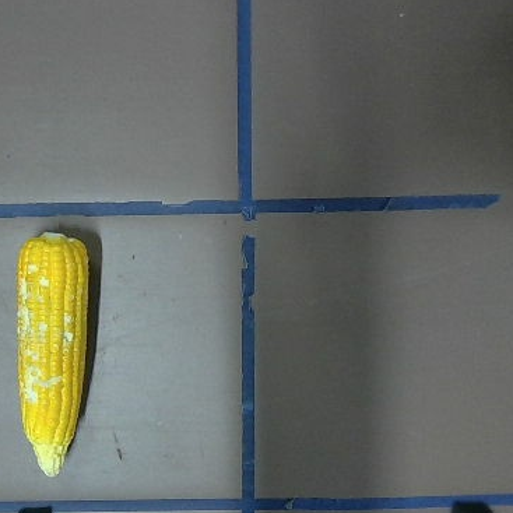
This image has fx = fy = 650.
**Question:** More than 3 cm wide: is that true of the corn seen at x=51, y=274? True or false?
**Answer:** true

**Question:** How big is the corn seen at x=51, y=274 along its longest side, in centimeters? Leave out the unit.
**Answer:** 18.1

